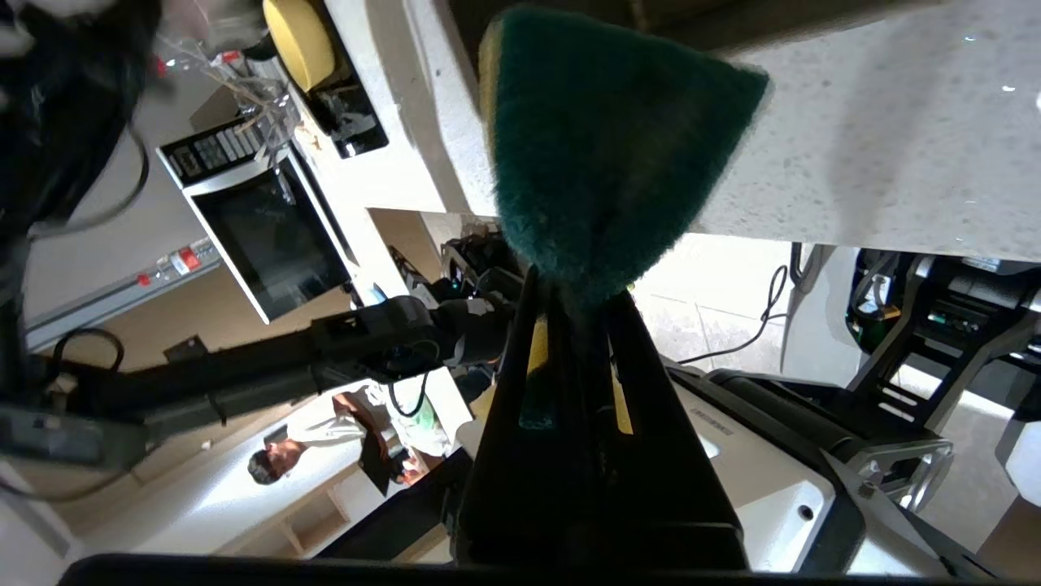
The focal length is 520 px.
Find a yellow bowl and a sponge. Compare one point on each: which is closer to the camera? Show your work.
Yellow bowl: pixel (294, 23), depth ≈ 67.0 cm
Sponge: pixel (620, 112), depth ≈ 9.3 cm
Comparison: 9.3 < 67.0
Closer: sponge
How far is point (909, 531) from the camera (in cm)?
35.4
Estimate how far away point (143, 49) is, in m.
0.409
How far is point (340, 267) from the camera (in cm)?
147.4
